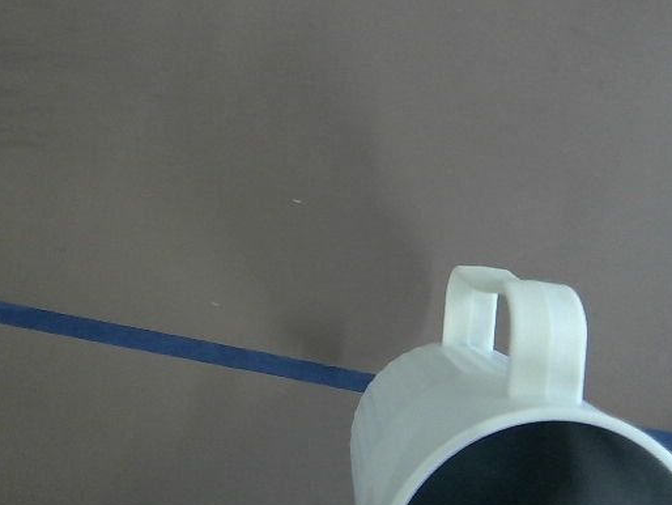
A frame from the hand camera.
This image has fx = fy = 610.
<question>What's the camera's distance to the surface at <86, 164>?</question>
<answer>0.271m from the camera.</answer>
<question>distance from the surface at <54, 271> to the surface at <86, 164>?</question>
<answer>Around 0.051m.</answer>
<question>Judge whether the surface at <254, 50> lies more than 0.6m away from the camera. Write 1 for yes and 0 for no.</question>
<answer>0</answer>
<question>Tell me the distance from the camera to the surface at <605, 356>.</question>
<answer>Around 0.311m.</answer>
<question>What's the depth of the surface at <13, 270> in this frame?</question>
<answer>Its depth is about 0.272m.</answer>
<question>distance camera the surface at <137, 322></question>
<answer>Looks like 0.281m.</answer>
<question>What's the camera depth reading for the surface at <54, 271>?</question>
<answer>The camera is 0.274m from the surface at <54, 271>.</answer>
